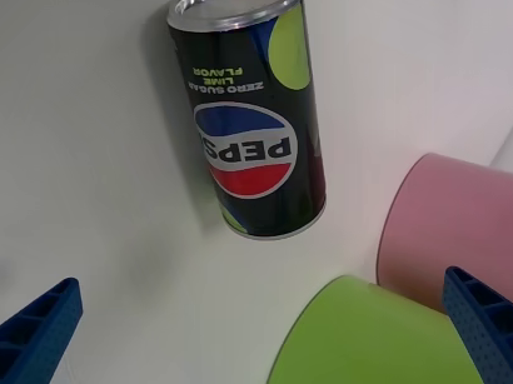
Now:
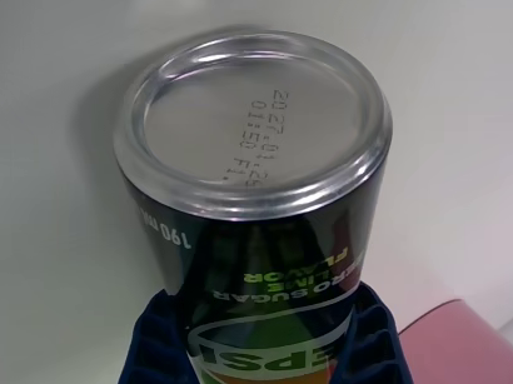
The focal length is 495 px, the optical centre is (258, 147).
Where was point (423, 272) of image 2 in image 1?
[394, 127]
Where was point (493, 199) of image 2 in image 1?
[417, 58]
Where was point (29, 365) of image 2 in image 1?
[190, 209]
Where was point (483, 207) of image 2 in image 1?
[412, 65]
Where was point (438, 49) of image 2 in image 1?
out of view
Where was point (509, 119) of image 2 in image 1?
out of view
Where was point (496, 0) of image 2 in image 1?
out of view
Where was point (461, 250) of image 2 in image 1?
[413, 105]
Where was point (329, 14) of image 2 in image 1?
out of view
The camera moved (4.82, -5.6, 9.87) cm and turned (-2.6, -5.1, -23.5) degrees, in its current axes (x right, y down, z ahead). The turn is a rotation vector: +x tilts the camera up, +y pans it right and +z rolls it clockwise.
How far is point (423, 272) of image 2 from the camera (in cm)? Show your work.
Same point in image 1: (394, 127)
Lens distortion: small
Without the rotation = (394, 127) rotated by (2.6, 5.1, 23.5) degrees = (443, 171)
Shift in y = 171 - 272 = -101 px
Pixels from centre = 171 - 147 = 24 px
Depth = (focal length * move down - pixels from centre * move ahead) / shift = (495 * (-5.6) - 24 * 9.87) / (-101) = (-2772 - 236.88) / (-101) = -3008.88 / (-101) = 29.8 cm
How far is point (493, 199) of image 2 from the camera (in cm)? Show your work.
Same point in image 1: (417, 58)
Lens distortion: small
Without the rotation = (417, 58) rotated by (2.6, 5.1, 23.5) degrees = (495, 115)
Shift in y = 115 - 199 = -84 px
Pixels from centre = 115 - 147 = -32 px
Depth = (focal length * move down - pixels from centre * move ahead) / shift = (495 * (-5.6) - (-32) * 9.87) / (-84) = (-2772 - (-315.84)) / (-84) = -2456.16 / (-84) = 29.2 cm
